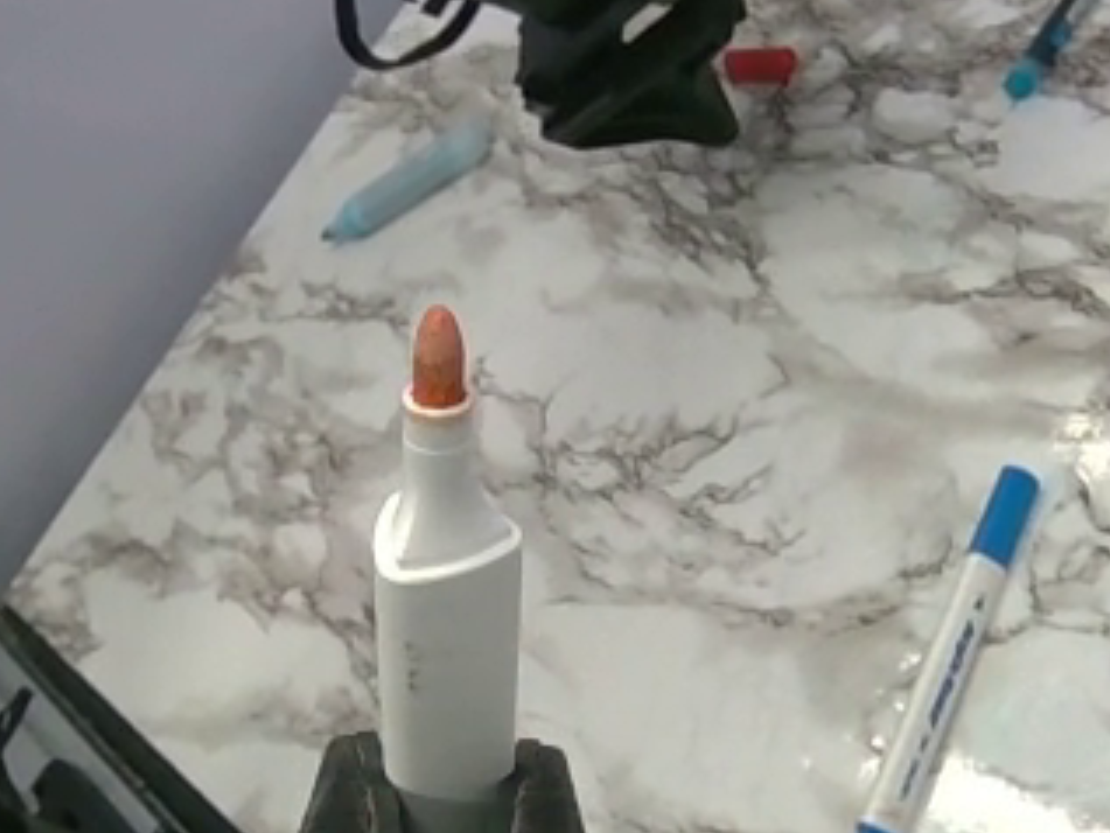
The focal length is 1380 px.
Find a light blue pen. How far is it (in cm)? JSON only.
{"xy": [467, 138], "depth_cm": 67.4}
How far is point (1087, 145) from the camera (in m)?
0.454
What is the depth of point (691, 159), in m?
0.572
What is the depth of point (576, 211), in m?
0.603
